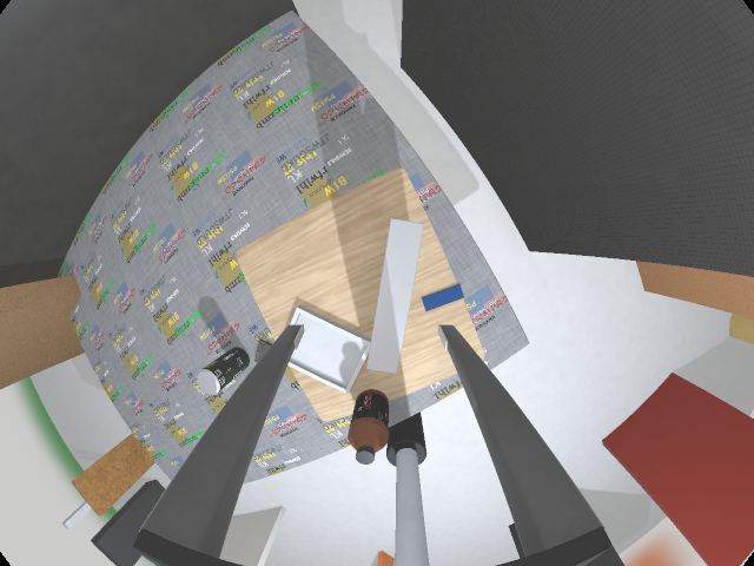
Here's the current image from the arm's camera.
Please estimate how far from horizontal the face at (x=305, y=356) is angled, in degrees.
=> 0 degrees.
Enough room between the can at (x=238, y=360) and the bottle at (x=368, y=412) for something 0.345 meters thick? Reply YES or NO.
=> NO.
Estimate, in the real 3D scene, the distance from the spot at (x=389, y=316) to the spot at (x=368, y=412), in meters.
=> 0.251 meters.
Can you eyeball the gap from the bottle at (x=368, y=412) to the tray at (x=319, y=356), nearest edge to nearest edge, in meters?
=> 0.023 meters.
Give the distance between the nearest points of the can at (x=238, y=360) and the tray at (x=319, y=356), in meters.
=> 0.074 meters.
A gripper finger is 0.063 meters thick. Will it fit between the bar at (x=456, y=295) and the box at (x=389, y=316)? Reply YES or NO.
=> NO.
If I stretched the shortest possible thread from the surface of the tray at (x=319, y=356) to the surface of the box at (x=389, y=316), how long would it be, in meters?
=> 0.038 meters.
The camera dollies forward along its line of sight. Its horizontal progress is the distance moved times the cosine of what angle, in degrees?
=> 82 degrees.
